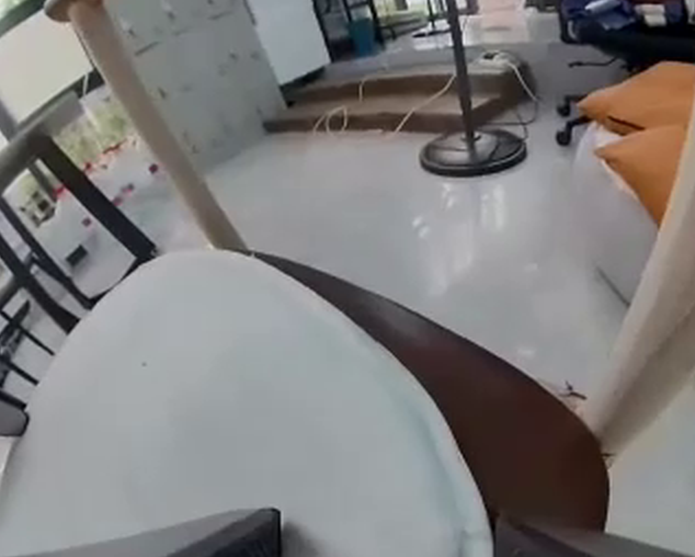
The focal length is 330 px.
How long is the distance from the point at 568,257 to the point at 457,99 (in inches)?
46.62

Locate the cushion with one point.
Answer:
[226,446]

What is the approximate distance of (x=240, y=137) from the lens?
2.653 metres

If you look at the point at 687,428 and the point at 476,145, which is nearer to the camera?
the point at 687,428

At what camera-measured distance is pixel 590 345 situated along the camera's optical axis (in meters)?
0.535

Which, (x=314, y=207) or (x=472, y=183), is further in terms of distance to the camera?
(x=314, y=207)

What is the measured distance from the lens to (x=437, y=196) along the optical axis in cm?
111.5

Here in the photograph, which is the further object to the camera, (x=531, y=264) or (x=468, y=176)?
(x=468, y=176)

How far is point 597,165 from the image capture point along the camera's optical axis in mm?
582

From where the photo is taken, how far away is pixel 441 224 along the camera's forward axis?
38.81 inches

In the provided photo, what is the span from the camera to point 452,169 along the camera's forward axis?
1187 millimetres

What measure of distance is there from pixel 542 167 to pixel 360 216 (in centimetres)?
67.2

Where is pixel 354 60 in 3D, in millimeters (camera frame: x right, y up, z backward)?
(22, 1782, -2568)

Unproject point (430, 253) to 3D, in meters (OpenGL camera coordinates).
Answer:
(0.226, 0.073, -0.899)

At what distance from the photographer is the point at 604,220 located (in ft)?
1.942

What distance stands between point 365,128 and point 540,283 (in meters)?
1.543

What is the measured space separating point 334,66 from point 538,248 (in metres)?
2.697

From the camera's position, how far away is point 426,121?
156.7cm
